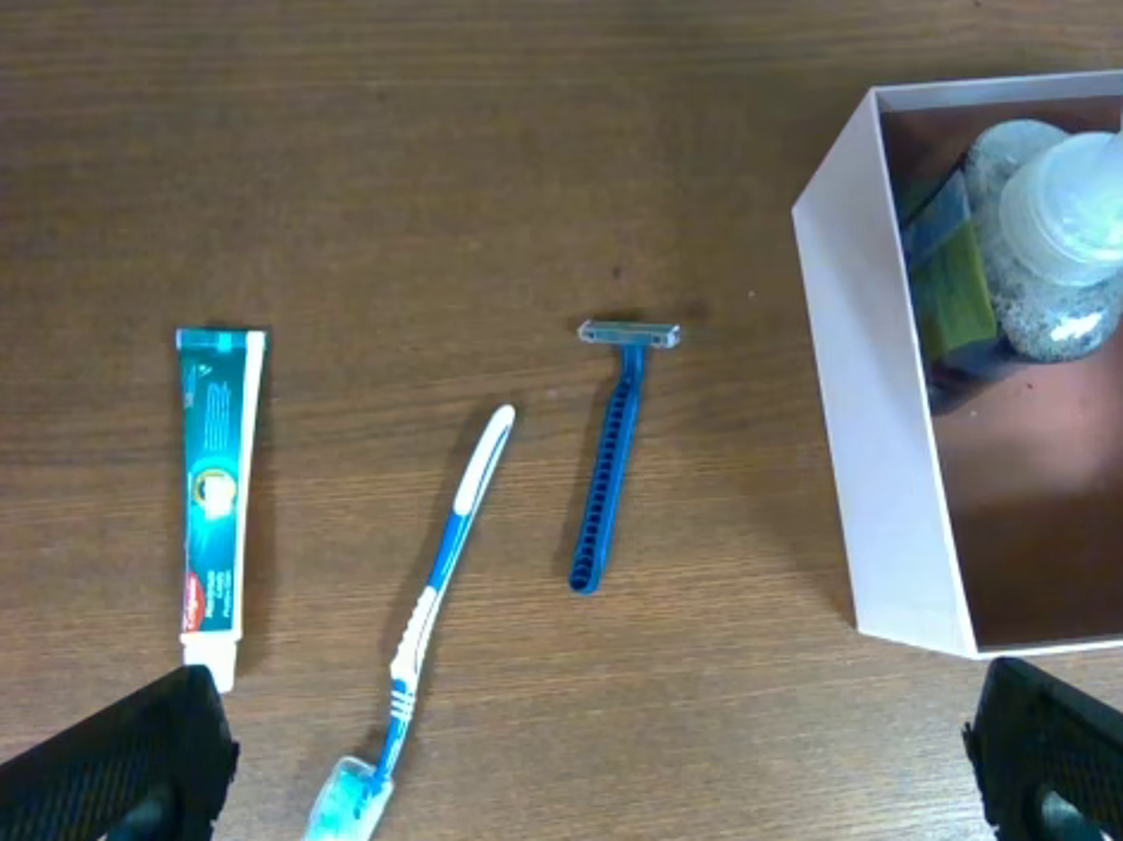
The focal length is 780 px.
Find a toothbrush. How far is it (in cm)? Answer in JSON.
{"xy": [358, 787], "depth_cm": 29.0}
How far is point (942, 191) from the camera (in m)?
0.269
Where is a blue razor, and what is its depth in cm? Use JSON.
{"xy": [635, 337], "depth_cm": 32.9}
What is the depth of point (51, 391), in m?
0.321
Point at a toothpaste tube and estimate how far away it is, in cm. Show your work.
Pixel: (220, 356)
Edges: (221, 329), (221, 692)
Apparent size = 692 − 329 = 363 px
Real size ≈ 14.5 cm
Depth = focal length × real size ÷ apparent size = 780 × 14.5 ÷ 363 = 31.2 cm
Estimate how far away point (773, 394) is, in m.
0.337
